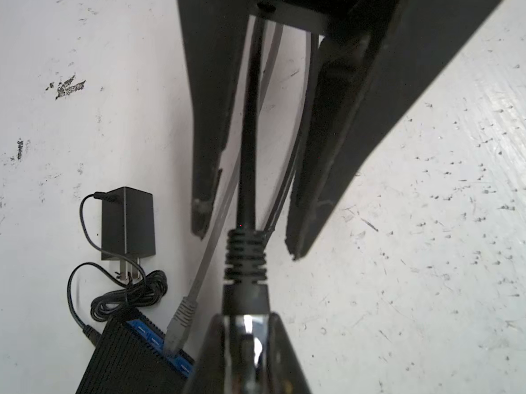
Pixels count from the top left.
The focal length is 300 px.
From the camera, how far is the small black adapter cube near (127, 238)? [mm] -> 225 mm
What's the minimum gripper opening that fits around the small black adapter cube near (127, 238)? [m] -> 0.039 m
